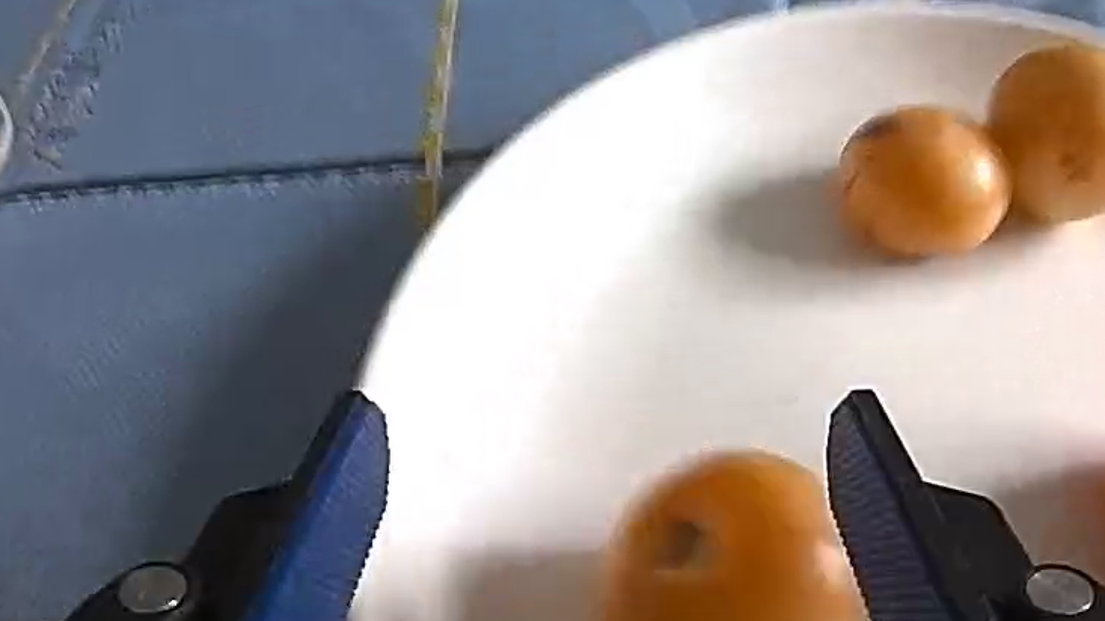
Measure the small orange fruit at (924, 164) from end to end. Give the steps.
True size ≈ 3.6 cm
Edge pixels: (924, 106), (924, 260)
Size in the image = 260 - 106 = 154 px
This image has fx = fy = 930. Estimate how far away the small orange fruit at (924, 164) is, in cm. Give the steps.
Distance from the camera = focal length · true size / size in the image = 930 · 3.6 / 154 = 21.7 cm
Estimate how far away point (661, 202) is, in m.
0.217
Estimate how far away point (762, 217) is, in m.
0.222
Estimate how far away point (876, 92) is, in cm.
23.7
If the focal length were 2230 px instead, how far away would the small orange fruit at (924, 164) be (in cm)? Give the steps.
Distance from the camera = focal length · true size / size in the image = 2230 · 3.6 / 154 = 52.1 cm
